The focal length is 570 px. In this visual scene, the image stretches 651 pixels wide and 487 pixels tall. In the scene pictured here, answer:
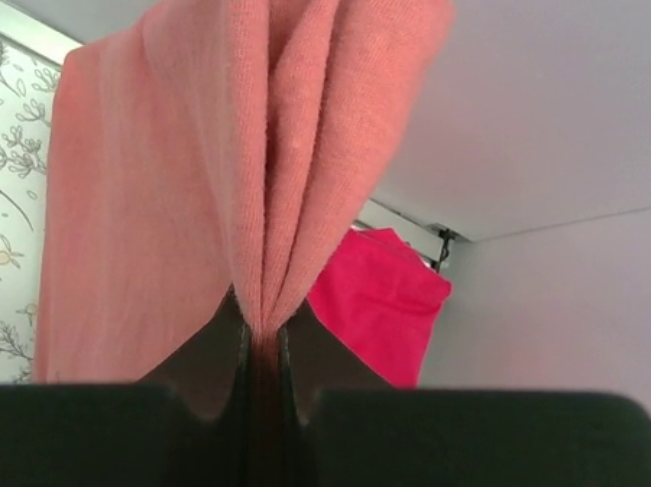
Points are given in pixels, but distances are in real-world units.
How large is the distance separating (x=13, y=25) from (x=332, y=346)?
0.351m

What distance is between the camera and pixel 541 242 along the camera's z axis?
45.1cm

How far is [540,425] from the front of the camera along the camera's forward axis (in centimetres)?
3.4

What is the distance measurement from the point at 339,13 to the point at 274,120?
0.086 ft

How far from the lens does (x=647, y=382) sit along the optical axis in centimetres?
34.3

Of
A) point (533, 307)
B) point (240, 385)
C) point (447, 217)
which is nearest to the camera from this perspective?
point (240, 385)

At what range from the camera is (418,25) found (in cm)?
11.3

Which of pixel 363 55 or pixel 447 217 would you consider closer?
pixel 363 55

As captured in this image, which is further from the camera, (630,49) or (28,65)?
(28,65)

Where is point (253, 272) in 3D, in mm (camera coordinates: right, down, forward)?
(-13, 5, 100)

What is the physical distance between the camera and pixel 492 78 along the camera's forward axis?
30.2 centimetres

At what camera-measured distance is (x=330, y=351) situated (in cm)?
9.4

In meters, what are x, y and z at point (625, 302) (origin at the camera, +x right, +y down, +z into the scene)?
(0.186, 0.036, 0.373)

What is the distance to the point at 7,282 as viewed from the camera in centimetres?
31.9

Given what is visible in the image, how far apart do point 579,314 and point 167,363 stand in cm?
36.7

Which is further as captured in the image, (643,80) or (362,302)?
(362,302)

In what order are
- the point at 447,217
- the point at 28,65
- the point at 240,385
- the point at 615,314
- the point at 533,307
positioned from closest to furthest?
the point at 240,385 → the point at 28,65 → the point at 615,314 → the point at 533,307 → the point at 447,217

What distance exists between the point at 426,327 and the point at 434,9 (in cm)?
33.9

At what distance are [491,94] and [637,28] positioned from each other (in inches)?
3.19

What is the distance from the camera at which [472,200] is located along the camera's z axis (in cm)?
44.2

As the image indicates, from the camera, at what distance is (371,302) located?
0.412 m

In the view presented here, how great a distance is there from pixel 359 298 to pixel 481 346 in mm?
116

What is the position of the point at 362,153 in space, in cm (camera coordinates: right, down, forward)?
(0.7, -1.7, 10.6)
